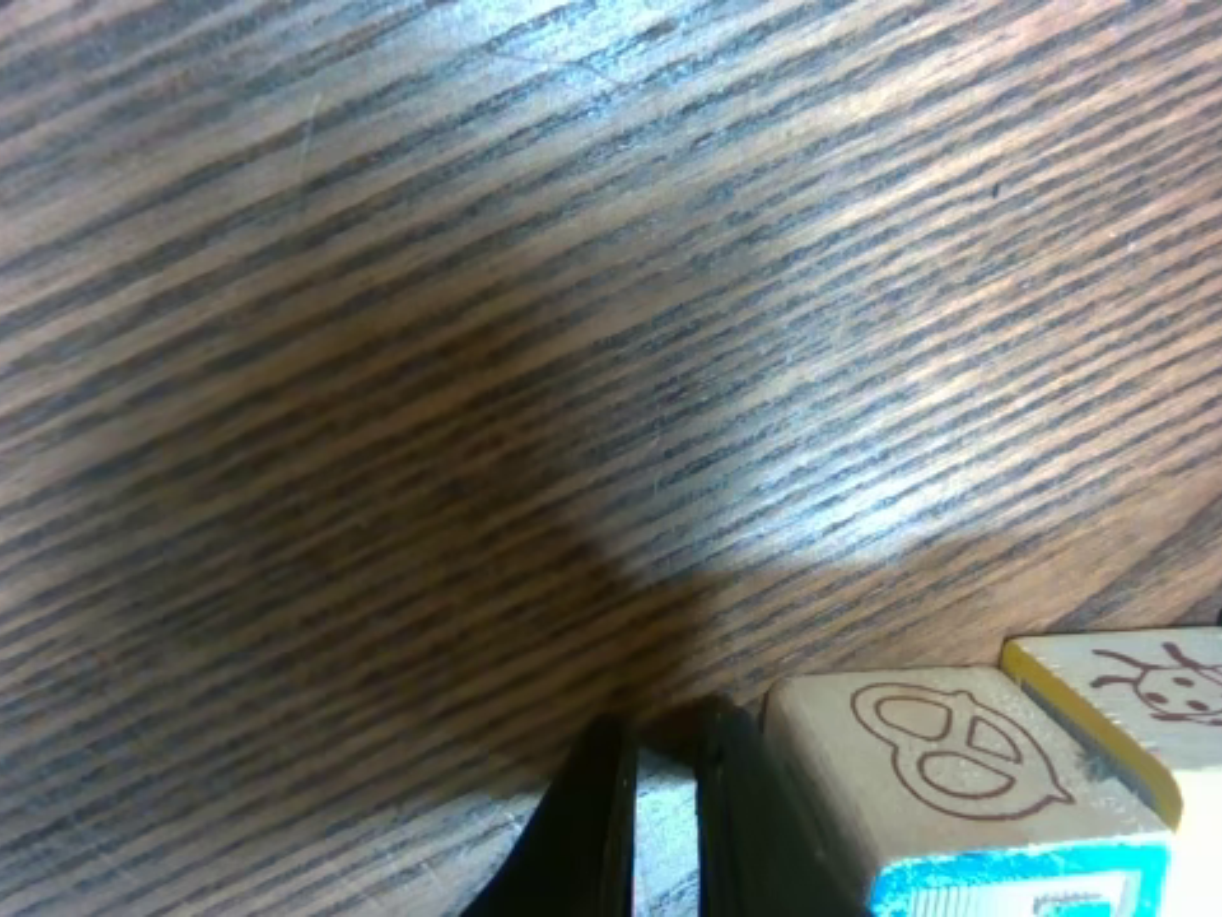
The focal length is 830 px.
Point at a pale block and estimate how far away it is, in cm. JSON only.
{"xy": [983, 824], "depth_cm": 7.5}
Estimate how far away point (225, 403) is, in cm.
7.9
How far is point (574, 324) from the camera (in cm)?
8.3
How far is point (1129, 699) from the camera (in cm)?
8.8
